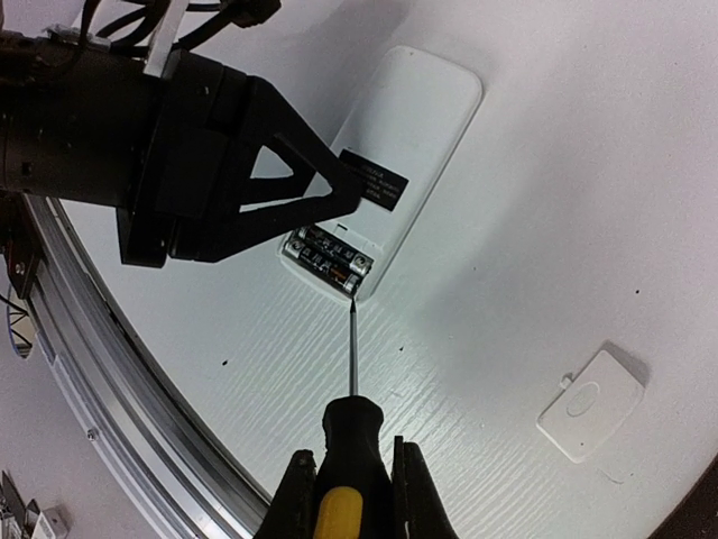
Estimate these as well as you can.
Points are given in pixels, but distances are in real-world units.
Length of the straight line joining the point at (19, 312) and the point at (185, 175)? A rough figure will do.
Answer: 401 millimetres
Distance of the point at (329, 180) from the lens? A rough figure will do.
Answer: 160 millimetres
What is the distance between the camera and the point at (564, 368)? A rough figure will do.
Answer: 159 millimetres
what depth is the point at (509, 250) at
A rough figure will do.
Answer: 171 millimetres
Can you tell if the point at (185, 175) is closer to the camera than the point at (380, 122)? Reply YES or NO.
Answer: YES
